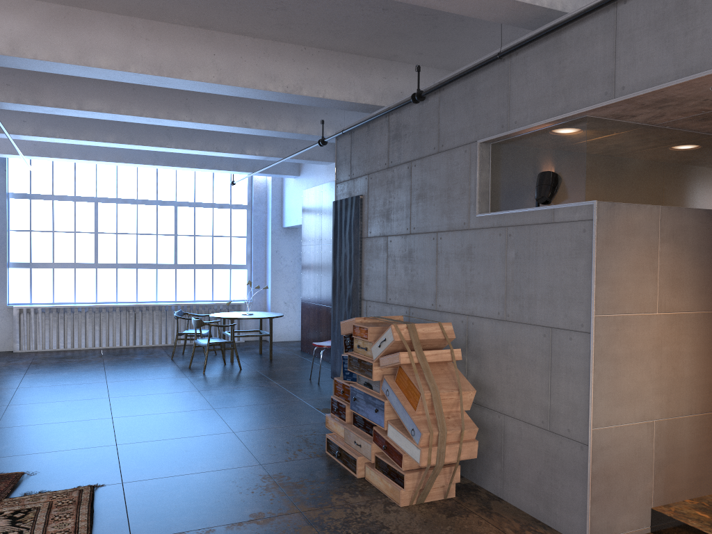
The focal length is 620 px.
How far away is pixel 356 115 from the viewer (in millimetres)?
8572

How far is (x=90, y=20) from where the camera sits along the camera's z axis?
547 centimetres

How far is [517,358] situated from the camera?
4426 millimetres

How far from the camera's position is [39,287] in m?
11.9

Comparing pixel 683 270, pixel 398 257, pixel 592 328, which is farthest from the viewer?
pixel 398 257

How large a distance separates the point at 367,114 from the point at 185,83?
3.19 metres

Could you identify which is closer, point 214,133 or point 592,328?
point 592,328

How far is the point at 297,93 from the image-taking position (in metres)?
6.31

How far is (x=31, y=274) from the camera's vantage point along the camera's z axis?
1186 centimetres

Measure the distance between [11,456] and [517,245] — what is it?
4.73 m

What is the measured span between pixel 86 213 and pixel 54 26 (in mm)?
7584

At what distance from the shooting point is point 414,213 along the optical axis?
5829 millimetres

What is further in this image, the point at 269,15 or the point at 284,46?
the point at 284,46

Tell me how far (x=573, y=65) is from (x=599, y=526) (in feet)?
9.54

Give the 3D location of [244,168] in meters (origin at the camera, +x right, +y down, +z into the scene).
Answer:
(-2.66, -2.15, 11.86)

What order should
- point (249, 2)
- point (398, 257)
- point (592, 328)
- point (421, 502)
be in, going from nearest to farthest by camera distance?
point (592, 328), point (421, 502), point (249, 2), point (398, 257)

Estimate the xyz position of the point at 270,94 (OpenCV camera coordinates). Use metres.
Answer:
(-1.15, -1.91, 6.33)

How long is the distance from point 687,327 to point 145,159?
31.9 feet

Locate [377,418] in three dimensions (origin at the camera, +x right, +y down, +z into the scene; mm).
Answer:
(-38, 1079, 4822)

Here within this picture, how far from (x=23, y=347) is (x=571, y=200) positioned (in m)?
11.1

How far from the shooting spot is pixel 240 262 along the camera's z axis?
44.6 feet

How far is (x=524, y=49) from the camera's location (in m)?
4.35

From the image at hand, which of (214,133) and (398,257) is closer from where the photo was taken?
(398,257)
